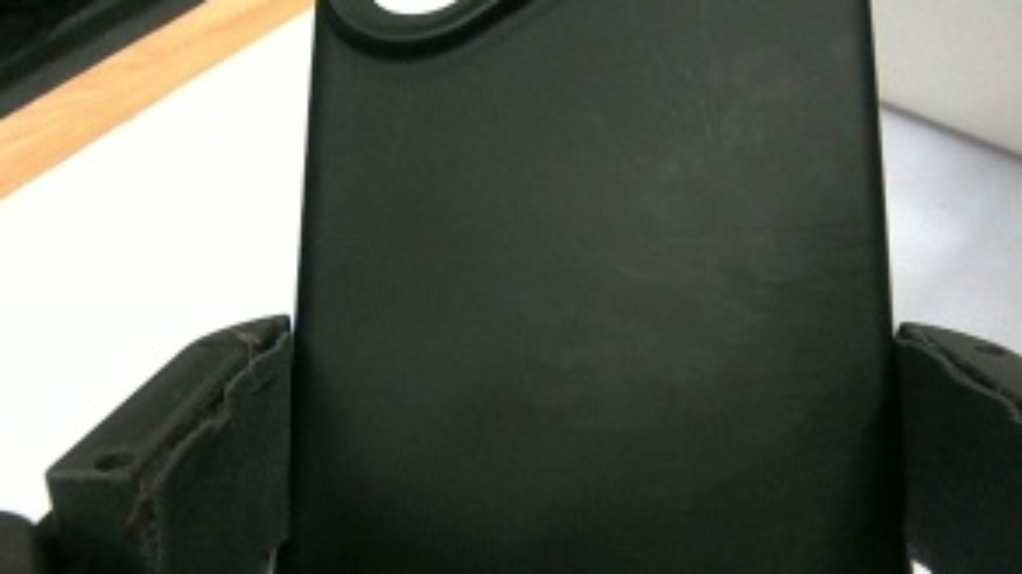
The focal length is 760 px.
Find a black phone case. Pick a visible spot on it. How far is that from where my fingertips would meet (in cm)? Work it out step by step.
Where the fingertips would meet: pixel (587, 384), depth: about 11.2 cm
Black phone case: pixel (593, 568), depth: about 8.2 cm
Ahead = object depth - fingertip depth = 8.2 - 11.2 = -3.0 cm
Right of the fingertips: about -0.2 cm
Down from the fingertips: about 1.8 cm
Distance = sqrt(ahead^2 + right^2 + down^2) = sqrt((-3.0)^2 + (-0.2)^2 + 1.8^2) = 3.5 cm
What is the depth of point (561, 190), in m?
0.086
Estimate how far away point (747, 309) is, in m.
0.084
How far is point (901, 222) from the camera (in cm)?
25.0
